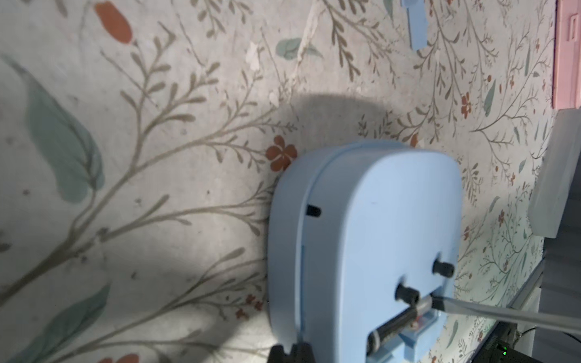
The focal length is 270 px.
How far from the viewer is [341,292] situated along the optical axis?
81 millimetres

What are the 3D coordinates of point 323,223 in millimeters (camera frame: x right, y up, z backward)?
(10, -13, -86)

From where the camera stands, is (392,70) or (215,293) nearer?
(215,293)

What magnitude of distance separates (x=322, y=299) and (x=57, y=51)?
9.3 centimetres

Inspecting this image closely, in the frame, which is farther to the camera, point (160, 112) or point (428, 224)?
point (428, 224)

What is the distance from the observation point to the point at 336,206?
0.08m

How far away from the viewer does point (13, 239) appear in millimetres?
61

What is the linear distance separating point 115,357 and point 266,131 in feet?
0.27

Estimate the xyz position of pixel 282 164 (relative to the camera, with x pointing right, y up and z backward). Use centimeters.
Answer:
(-0.3, 0.6, -10.9)

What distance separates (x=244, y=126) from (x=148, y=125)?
0.101 ft

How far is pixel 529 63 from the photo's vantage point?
30.3cm

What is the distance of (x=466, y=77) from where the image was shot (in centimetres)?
20.7

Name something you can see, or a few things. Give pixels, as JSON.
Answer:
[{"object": "dark battery", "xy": [395, 326]}]

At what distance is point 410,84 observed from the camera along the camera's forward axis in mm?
161

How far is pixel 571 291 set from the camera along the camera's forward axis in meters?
0.48

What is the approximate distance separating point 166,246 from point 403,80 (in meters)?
0.14

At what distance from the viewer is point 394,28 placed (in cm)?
14.7

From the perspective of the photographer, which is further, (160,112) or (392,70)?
(392,70)
